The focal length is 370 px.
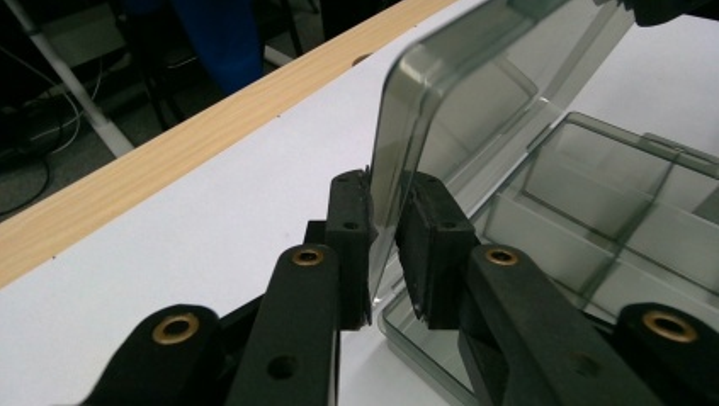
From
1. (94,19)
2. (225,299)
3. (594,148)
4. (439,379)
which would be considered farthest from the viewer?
(94,19)

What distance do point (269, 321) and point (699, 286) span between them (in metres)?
0.25

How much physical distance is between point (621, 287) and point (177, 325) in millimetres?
203

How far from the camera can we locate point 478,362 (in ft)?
0.24

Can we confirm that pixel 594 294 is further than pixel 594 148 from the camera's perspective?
No

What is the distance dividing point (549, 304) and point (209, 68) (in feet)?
3.53

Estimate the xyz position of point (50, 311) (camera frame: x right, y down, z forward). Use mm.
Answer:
(-191, 67, 226)

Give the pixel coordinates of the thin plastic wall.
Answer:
(386,245)

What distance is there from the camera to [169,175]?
32.8 centimetres

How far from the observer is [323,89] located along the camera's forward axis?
14.12 inches

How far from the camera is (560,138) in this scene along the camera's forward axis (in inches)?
9.97

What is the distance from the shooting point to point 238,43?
3.238 ft

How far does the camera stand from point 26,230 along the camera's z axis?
0.977 feet

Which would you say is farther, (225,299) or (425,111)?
(225,299)

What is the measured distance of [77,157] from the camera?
4.435ft

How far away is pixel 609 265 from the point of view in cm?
17.8

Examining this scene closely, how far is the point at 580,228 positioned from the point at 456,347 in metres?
0.12

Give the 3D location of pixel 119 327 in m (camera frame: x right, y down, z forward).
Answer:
(-0.142, 0.074, 0.217)
